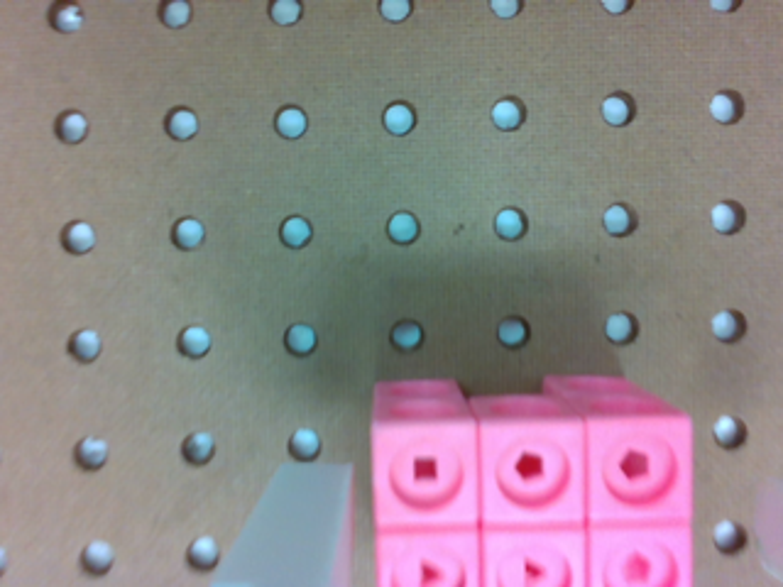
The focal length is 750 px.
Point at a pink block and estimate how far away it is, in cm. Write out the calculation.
Position in the image: (532, 483)
Edges: (526, 397), (532, 526)
Apparent size = √((532 - 526)² + (526 - 397)²) = 129 px
Physical size ≈ 2.6 cm
Depth = focal length × physical size / apparent size = 750 × 2.6 / 129 = 15.1 cm
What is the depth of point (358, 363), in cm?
17.8
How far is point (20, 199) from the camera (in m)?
0.18
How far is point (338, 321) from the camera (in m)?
0.18
